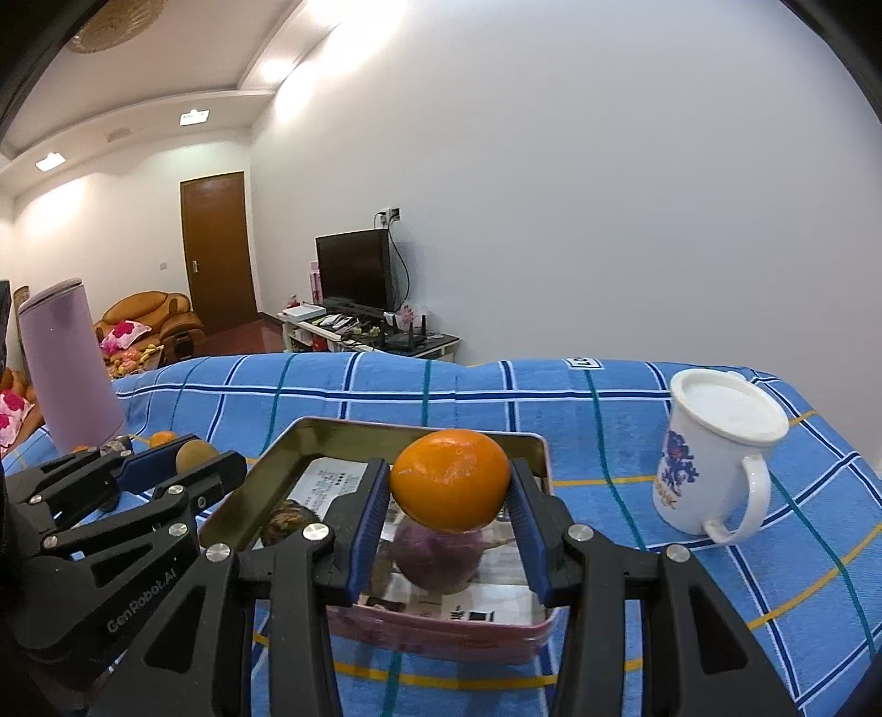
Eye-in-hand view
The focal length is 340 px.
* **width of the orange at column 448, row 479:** 3.8 centimeters
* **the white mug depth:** 14.6 centimeters
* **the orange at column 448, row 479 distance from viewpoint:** 9.8 centimeters
